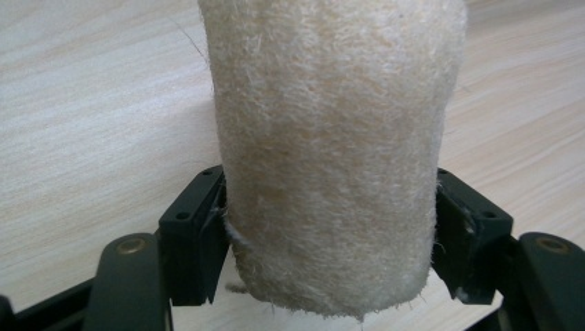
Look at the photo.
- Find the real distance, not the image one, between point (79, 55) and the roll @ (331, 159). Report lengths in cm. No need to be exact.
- Just about 13 cm.
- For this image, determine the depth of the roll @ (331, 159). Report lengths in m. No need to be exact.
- About 0.05 m from the camera.
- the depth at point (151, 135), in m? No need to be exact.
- Somewhere near 0.14 m.
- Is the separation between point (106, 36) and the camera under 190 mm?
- yes
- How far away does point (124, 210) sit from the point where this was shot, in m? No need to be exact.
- Maybe 0.13 m.
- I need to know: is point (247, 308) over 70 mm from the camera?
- yes
